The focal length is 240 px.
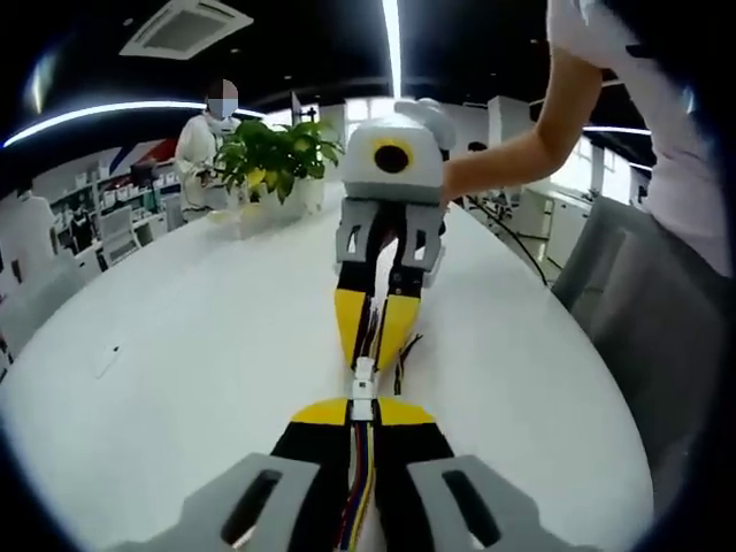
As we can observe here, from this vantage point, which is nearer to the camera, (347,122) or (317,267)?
(317,267)

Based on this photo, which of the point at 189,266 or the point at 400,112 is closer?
the point at 400,112

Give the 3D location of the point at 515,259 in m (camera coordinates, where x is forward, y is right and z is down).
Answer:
(0.387, 0.278, -0.048)

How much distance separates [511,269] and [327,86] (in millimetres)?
5203

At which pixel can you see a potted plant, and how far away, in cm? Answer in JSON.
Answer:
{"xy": [276, 156], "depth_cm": 52.6}

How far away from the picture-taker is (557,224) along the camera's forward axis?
2.164 metres

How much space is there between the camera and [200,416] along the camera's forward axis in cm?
13.8

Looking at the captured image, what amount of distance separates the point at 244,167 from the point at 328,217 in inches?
11.16

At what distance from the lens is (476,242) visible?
0.465 metres

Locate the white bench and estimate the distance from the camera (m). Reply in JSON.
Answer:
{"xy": [173, 378], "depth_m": 0.167}

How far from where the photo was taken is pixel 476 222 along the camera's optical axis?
61.7 cm

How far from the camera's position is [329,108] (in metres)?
4.227

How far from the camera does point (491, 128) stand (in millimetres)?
3741

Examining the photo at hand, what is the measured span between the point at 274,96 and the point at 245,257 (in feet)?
17.404

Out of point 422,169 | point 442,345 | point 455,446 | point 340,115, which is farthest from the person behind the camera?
point 340,115

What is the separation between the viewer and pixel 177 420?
13.0cm

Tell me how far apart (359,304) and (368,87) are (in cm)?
535.5

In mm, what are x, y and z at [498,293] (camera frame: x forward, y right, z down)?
(286, 175, 11)

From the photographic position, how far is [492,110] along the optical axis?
3.472 meters
